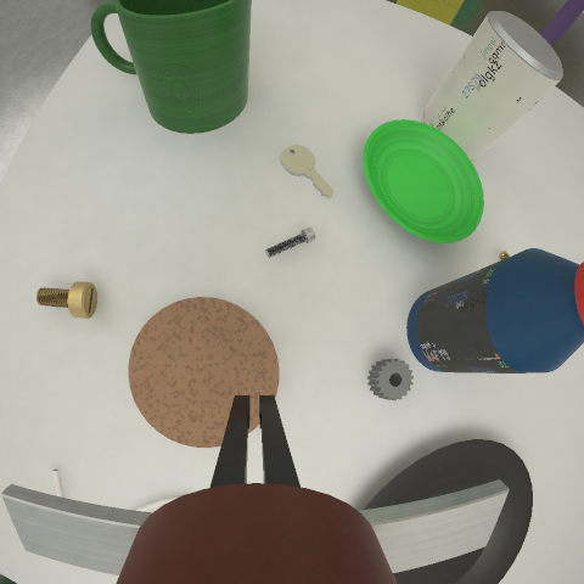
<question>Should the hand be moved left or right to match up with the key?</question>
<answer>Right.</answer>
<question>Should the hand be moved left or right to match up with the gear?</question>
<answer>Right.</answer>
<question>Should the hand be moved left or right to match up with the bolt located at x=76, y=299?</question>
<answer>Left.</answer>
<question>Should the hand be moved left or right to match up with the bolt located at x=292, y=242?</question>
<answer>Right.</answer>
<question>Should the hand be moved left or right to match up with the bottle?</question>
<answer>Right.</answer>
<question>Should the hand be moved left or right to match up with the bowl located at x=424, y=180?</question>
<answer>Right.</answer>
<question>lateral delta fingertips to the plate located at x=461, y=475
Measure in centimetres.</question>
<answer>Right 14.5 centimeters.</answer>
